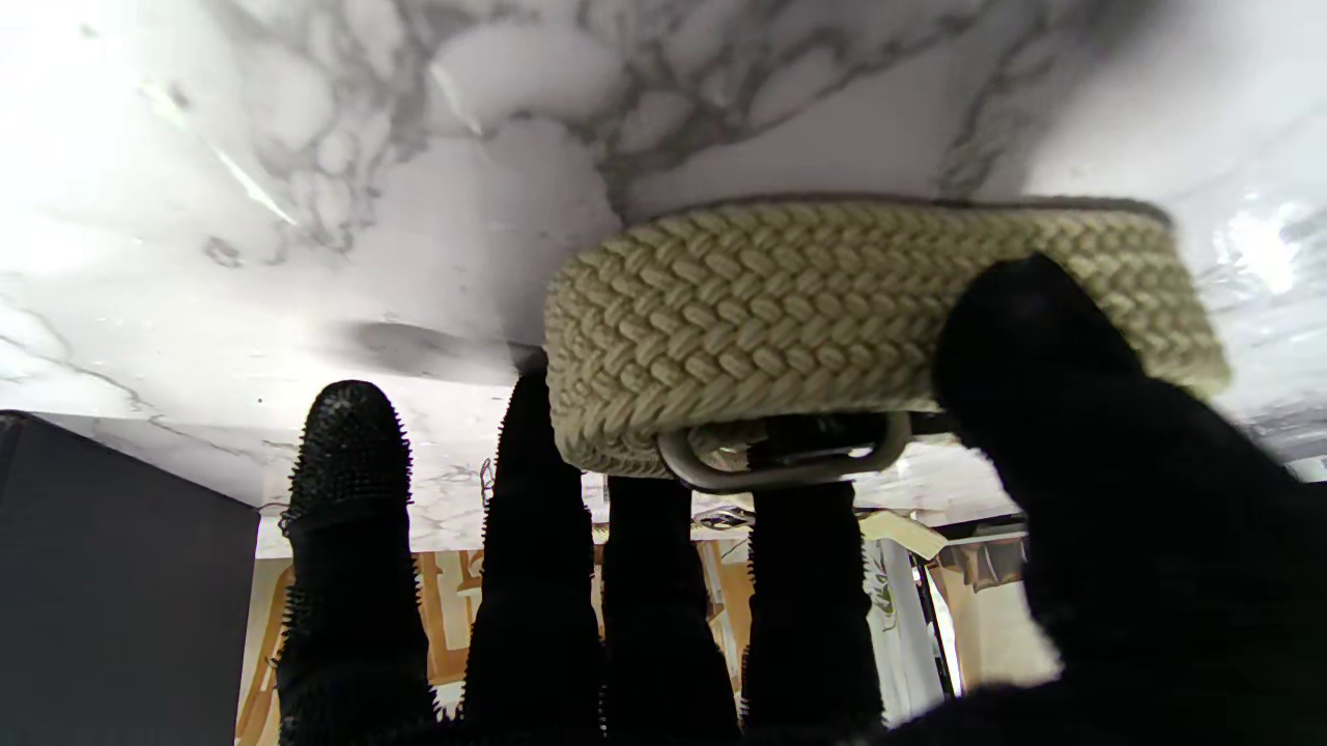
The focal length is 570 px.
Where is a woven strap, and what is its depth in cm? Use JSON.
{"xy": [749, 312], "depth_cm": 8.1}
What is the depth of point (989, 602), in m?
2.03
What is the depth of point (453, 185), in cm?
8.0
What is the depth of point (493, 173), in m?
0.08
